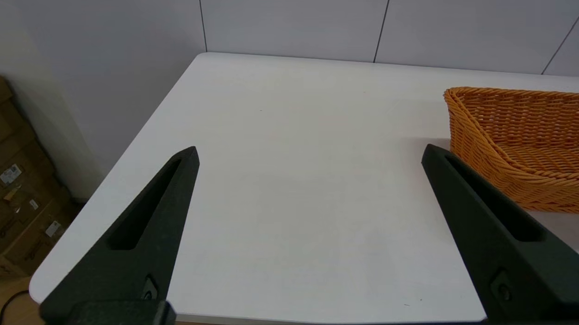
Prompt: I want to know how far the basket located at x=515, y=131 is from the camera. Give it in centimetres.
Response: 46 centimetres

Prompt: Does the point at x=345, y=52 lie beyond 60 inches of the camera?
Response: no

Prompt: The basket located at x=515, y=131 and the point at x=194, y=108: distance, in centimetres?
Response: 52 centimetres

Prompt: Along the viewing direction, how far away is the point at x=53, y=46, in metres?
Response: 0.71 metres

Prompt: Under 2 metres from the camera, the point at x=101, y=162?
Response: yes

